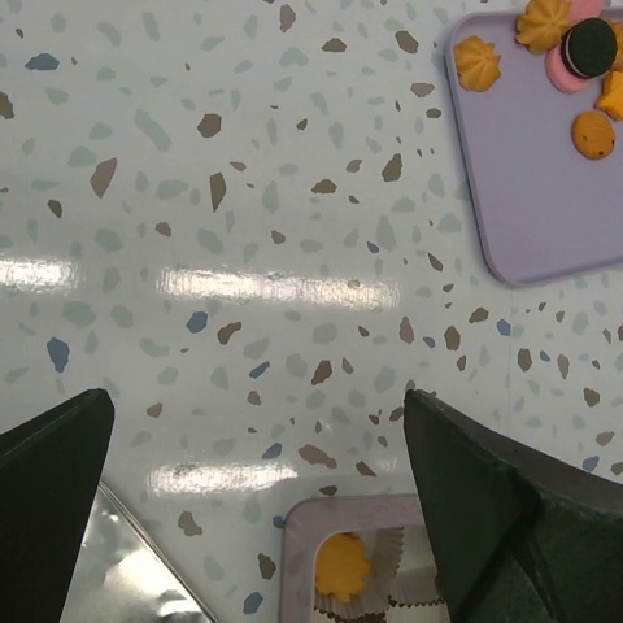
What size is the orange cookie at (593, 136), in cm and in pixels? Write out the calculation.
Real size ~ 4.1 cm
Opposite edges: (593, 112), (593, 158)
Size in the image = 158 - 112 = 46 px
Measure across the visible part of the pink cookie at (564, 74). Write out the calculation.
Real size ~ 4.1 cm
Opposite edges: (547, 54), (578, 91)
Size in the image = sqrt((578 - 547)**2 + (91 - 54)**2) = 48 px
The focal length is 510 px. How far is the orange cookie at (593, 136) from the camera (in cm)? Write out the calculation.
Distance from the camera = focal length * real size / size in the image = 510 * 4.1 / 46 = 45.5 cm
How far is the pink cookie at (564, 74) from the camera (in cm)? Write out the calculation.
Distance from the camera = focal length * real size / size in the image = 510 * 4.1 / 48 = 43.6 cm
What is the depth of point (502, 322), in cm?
40.8
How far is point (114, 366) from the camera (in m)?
0.324
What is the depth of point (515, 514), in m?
0.080
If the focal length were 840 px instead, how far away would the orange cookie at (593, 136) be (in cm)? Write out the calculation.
Distance from the camera = focal length * real size / size in the image = 840 * 4.1 / 46 = 74.9 cm
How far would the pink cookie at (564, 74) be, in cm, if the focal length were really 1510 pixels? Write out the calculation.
Distance from the camera = focal length * real size / size in the image = 1510 * 4.1 / 48 = 129.0 cm
